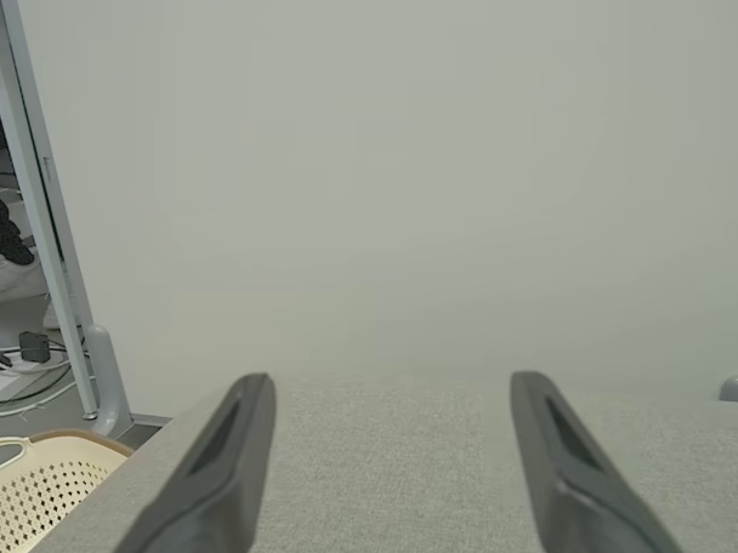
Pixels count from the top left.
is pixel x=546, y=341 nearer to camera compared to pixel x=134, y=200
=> Yes.
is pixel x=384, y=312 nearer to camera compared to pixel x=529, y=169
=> No.
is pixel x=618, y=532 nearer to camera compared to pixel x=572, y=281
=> Yes.
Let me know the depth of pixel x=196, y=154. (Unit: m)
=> 0.86
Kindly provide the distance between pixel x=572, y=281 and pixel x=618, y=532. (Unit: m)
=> 0.73
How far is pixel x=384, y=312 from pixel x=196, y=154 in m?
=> 0.34
